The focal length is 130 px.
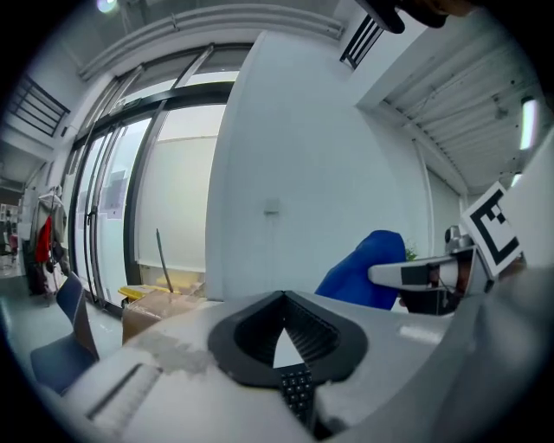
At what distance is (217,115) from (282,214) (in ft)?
4.308

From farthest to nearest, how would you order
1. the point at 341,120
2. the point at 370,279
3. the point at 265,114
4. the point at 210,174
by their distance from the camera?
the point at 341,120, the point at 265,114, the point at 210,174, the point at 370,279

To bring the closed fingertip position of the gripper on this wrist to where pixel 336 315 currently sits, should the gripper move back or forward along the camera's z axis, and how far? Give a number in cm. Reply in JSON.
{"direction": "back", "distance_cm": 4.7}

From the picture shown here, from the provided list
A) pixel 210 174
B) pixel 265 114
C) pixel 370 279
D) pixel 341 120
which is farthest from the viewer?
pixel 341 120

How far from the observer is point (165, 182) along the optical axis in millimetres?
919

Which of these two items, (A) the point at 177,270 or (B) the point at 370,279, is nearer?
(B) the point at 370,279

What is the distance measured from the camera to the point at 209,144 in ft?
3.334

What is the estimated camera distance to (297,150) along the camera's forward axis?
78.8 centimetres

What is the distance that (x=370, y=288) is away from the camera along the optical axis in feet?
0.448

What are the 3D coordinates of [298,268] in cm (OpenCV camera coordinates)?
(10.1, 26.5, 74.7)

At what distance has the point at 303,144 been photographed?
80.0 cm

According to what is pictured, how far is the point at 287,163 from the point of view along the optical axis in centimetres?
77.1

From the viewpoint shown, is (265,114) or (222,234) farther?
(265,114)

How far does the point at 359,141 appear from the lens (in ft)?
2.954

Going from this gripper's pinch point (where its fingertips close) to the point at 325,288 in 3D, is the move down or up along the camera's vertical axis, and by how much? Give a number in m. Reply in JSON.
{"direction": "down", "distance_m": 0.035}

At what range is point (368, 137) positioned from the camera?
92.9cm

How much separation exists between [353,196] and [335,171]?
0.219 m

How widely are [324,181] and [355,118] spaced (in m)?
0.814

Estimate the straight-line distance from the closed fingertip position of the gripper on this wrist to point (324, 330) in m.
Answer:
0.055

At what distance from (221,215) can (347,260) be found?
0.663 meters

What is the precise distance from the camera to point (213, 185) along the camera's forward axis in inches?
26.44

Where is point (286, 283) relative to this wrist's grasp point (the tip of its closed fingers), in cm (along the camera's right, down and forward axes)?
(2.6, 29.7, 61.9)

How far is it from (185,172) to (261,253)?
99.7 cm

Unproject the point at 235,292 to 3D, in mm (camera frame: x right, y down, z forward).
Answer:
(-262, 392, 669)

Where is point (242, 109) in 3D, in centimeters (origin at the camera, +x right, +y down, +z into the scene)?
(-27.4, -82.4, 73.6)

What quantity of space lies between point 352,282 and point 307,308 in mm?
106
